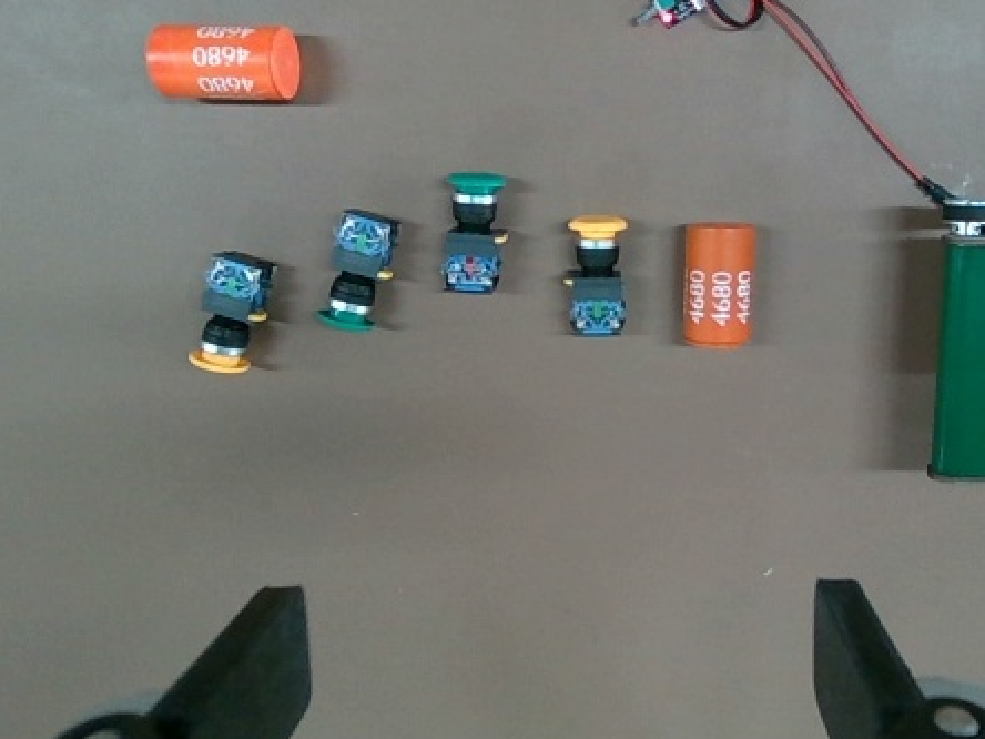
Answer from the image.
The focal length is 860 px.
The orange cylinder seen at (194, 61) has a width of 4 centimetres.
